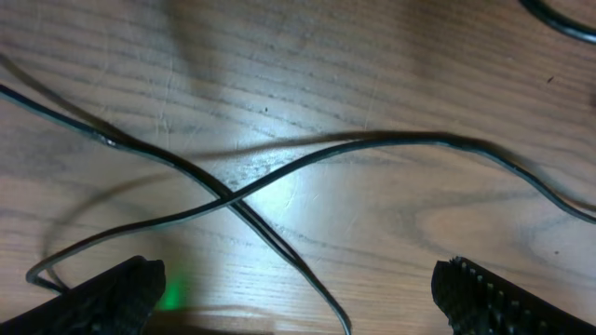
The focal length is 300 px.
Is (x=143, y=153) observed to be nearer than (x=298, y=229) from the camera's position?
Yes

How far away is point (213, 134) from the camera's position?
14.4 cm

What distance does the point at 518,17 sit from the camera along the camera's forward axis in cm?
12.5

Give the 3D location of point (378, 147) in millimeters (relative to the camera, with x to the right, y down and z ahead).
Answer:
(40, -11, 156)

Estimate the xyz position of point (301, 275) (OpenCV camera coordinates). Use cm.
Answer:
(0.1, 7.6, 21.3)

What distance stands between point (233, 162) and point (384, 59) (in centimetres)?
8.6

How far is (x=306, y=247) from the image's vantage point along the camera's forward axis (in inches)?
7.71

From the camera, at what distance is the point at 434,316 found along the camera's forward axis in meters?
0.263

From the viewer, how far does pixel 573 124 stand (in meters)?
0.158

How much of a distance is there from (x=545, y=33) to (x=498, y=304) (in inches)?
4.81

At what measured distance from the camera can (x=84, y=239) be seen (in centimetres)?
17.6

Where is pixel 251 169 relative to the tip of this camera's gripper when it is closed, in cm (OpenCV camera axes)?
(-2.4, -3.3, 6.2)

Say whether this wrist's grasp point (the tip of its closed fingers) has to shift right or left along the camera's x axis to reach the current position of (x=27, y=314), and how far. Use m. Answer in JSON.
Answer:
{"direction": "left", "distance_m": 0.054}

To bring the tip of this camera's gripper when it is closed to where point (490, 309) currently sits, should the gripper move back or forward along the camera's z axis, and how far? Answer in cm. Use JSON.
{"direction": "back", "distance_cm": 1.9}

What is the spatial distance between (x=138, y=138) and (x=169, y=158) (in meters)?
0.017

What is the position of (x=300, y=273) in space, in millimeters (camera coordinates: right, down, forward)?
(0, 73, 210)

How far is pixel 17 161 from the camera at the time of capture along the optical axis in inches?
5.65

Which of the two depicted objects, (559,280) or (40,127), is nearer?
(40,127)

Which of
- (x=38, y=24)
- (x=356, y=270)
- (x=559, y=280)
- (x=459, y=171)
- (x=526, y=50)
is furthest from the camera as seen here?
(x=559, y=280)

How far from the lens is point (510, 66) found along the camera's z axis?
13.7 centimetres

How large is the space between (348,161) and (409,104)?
0.041 m

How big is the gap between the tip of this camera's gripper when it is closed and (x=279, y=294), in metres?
0.143

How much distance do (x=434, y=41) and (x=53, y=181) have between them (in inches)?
7.63

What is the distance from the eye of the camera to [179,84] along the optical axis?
129 mm

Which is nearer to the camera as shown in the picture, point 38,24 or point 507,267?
point 38,24

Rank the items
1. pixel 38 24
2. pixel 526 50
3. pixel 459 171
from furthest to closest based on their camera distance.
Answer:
1. pixel 459 171
2. pixel 526 50
3. pixel 38 24

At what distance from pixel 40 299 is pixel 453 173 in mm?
280
